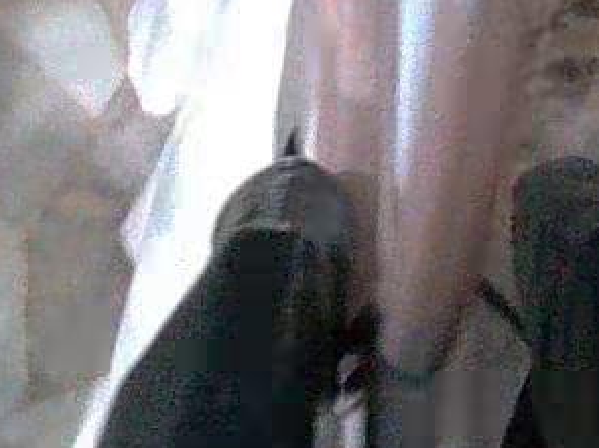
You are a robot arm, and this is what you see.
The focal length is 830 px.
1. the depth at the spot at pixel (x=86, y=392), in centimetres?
Close to 76.9 cm.
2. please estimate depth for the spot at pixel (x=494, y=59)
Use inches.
It's roughly 2.9 in from the lens.
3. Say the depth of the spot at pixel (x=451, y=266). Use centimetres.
Roughly 7.8 cm.
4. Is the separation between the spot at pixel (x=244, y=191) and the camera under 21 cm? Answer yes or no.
yes
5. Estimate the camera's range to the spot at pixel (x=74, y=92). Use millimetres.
It's 853 mm away.
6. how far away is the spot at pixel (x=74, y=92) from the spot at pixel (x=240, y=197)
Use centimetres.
Approximately 81.0 cm.
